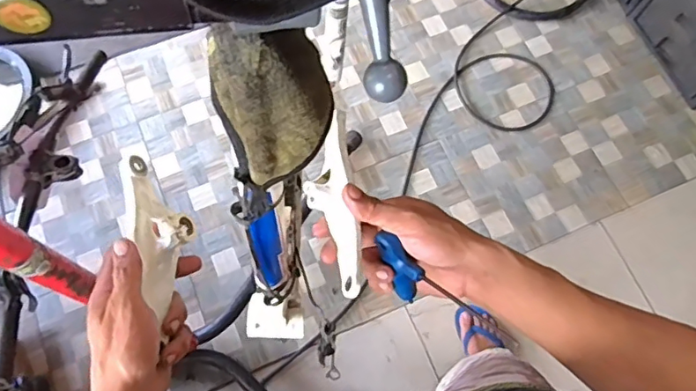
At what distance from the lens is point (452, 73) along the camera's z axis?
1659 mm

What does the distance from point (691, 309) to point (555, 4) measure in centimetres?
98.8

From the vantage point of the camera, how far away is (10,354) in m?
0.85

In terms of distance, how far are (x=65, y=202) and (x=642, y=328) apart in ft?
4.91

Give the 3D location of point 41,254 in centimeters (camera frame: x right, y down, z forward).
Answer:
(-30.4, 5.9, 54.6)

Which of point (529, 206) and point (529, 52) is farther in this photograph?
point (529, 52)

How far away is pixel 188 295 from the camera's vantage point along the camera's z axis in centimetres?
141.9

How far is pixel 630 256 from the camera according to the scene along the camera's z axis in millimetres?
1484

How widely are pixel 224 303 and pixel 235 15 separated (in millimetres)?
1336

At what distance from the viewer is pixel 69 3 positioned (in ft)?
0.73

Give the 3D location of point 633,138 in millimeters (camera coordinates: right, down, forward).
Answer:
(842, -167, 1617)

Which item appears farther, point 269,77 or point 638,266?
point 638,266

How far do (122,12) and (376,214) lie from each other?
274mm

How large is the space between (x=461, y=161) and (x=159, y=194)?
86.7 centimetres

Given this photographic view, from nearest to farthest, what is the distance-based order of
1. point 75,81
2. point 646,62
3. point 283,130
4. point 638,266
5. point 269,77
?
1. point 269,77
2. point 283,130
3. point 75,81
4. point 638,266
5. point 646,62

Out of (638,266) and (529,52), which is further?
(529,52)

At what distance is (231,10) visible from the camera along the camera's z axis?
218mm

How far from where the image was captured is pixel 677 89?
65.16 inches

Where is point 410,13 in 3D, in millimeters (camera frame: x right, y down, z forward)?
(201, -579, 1748)

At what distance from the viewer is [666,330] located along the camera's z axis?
0.42 metres

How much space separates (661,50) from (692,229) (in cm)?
58.2

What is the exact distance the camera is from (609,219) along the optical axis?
151.8 cm

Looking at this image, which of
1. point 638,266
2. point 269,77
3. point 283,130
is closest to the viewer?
point 269,77
